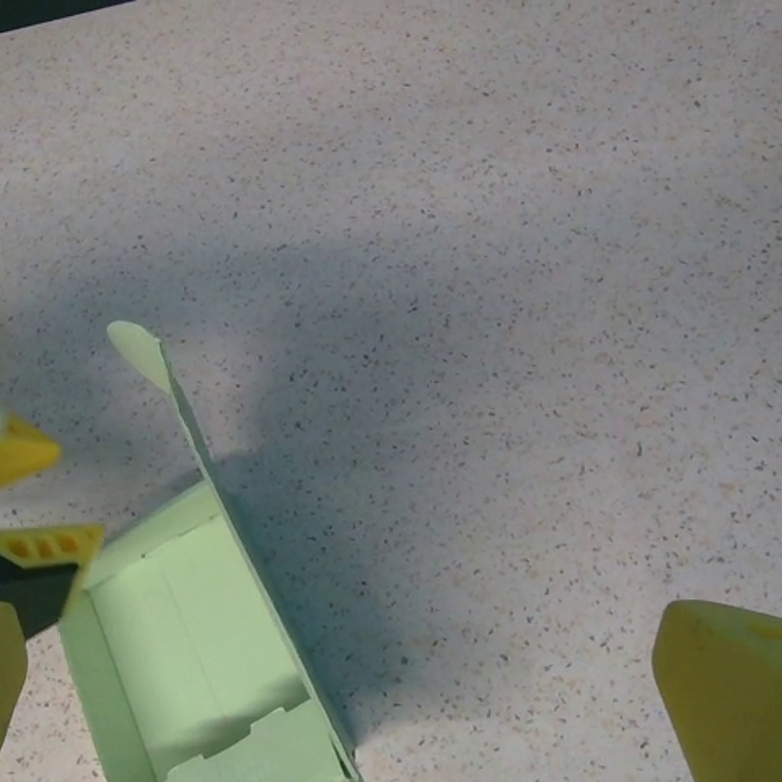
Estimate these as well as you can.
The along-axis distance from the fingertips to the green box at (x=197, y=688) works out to 17.0 centimeters.
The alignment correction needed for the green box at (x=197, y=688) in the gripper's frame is 7.3 centimeters to the left and 22.0 centimeters down.
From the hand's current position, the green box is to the left.
